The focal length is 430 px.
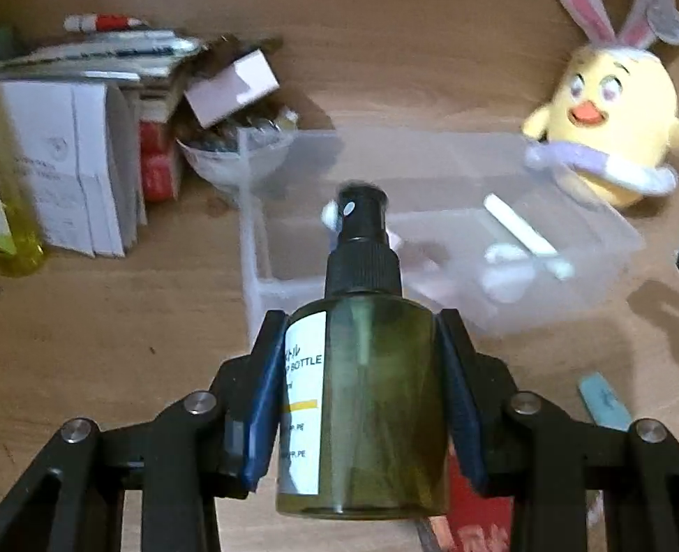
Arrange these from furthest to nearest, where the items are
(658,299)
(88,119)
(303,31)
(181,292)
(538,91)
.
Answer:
1. (538,91)
2. (303,31)
3. (658,299)
4. (181,292)
5. (88,119)

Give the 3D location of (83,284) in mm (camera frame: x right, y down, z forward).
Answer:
(-184, 12, 271)

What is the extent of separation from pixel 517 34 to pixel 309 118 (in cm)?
24.9

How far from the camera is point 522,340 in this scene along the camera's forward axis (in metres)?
0.270

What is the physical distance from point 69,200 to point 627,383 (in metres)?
0.408

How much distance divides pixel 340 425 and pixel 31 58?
32.9cm

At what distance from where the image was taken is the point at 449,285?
21.3 centimetres

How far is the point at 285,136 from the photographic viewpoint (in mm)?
300

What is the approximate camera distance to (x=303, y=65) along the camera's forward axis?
0.379 meters

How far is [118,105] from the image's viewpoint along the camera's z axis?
0.240 meters

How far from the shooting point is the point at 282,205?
341 millimetres

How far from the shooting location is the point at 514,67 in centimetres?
41.3

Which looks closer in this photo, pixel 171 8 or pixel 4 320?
pixel 4 320

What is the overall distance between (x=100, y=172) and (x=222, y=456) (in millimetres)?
237

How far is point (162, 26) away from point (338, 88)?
186mm

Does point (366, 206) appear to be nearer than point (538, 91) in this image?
Yes

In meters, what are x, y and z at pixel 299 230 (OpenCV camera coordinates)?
(-0.032, -0.036, 0.338)

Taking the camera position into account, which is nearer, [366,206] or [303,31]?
[366,206]

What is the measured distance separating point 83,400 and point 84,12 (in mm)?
334

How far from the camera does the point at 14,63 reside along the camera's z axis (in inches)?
8.81

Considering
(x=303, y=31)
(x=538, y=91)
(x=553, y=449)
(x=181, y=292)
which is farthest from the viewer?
(x=538, y=91)

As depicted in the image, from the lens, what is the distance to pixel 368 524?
18.0 centimetres

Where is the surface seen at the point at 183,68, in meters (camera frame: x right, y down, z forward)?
(-0.130, -0.164, 0.304)
